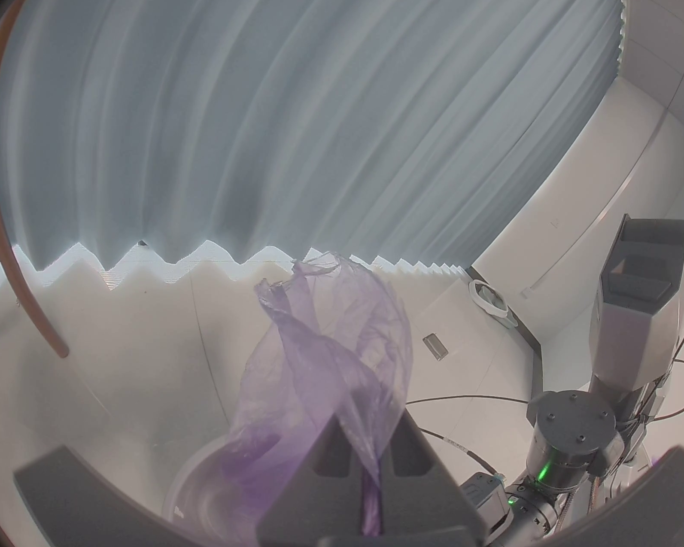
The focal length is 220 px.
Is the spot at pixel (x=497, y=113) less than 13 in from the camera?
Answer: no
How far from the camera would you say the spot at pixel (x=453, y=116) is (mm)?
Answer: 621 mm
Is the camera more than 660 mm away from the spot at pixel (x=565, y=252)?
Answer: yes
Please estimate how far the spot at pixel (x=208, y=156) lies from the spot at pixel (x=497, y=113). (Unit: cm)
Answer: 110.3 cm
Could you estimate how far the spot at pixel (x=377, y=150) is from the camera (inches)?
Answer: 25.0 in
